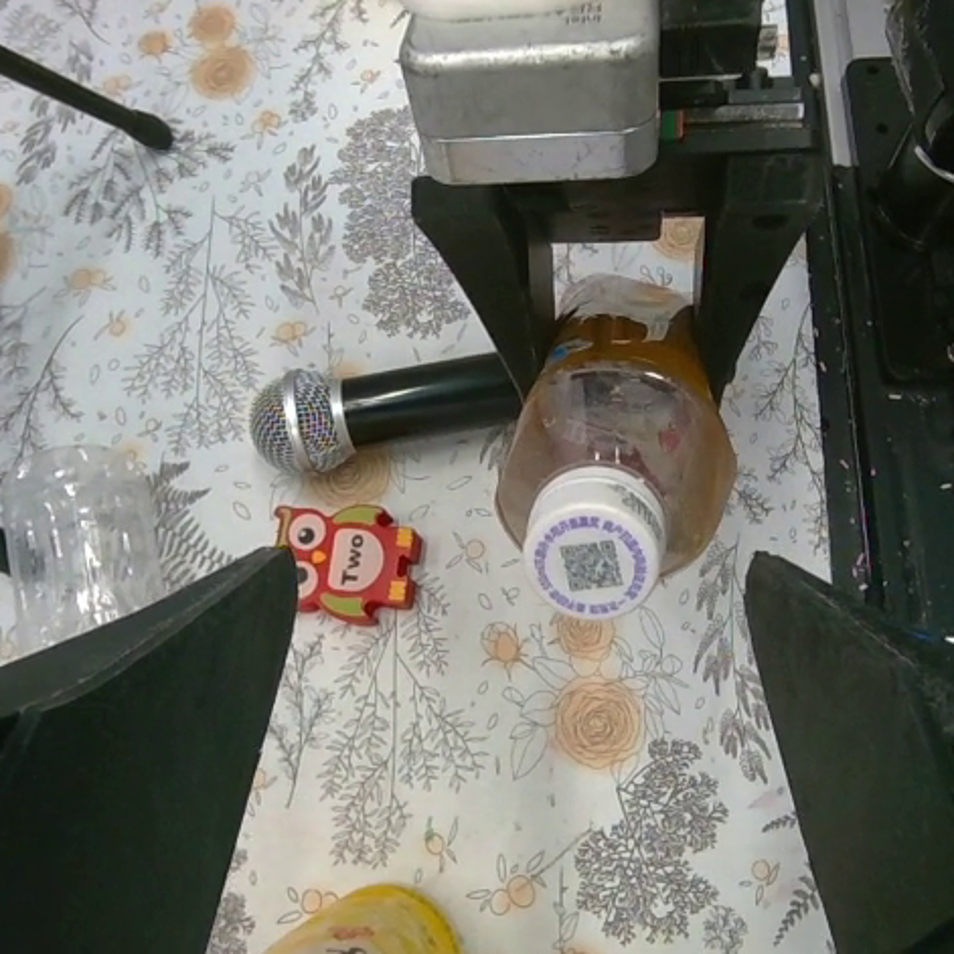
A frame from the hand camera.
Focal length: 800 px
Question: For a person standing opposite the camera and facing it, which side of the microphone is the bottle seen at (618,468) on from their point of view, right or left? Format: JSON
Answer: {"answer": "left"}

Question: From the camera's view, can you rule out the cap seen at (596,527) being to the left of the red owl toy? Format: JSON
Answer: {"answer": "yes"}

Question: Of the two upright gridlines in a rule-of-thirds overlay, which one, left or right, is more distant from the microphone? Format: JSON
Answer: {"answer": "right"}

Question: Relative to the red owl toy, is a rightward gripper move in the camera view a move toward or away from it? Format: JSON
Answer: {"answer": "away from"}

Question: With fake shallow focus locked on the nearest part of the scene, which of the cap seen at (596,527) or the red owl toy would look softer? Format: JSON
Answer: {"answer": "the red owl toy"}

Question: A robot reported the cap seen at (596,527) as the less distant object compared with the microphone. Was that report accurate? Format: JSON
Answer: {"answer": "yes"}

